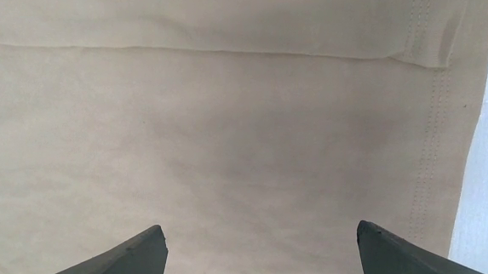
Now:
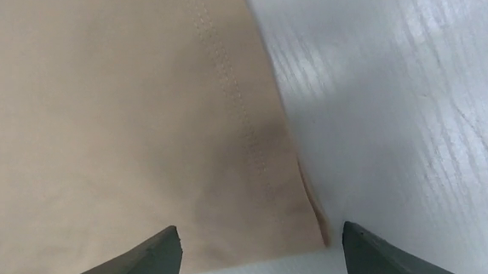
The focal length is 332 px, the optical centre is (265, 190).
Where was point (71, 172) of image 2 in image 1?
[242, 269]
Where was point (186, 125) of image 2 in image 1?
out of view
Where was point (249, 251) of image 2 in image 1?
out of view
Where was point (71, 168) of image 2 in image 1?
[243, 266]
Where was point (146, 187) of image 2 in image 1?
out of view
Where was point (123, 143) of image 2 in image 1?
[300, 272]
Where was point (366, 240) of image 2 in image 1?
on the gripper
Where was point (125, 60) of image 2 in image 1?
[337, 229]
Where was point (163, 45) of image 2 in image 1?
hidden
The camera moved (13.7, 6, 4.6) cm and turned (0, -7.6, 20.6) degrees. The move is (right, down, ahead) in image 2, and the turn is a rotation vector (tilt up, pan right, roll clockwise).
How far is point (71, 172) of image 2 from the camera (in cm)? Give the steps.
Match in image 1: (242, 269)
Lens distortion: small
With the camera's turn undone = (242, 269) rotated by (0, 7.6, -20.6) degrees = (315, 265)
Disparity in x = 315 − 71 = 244 px
Pixels from centre = 315 − 265 = 50 px
Depth = (focal length × move right − pixels from centre × move ahead) / disparity = (332 × 13.7 − 50 × 4.6) / 244 = (4548.4 − 230) / 244 = 4318.4 / 244 = 17.7 cm
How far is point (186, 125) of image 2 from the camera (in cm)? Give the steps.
Match in image 1: out of view, so can't triangulate
Depth ≈ 15.1 cm
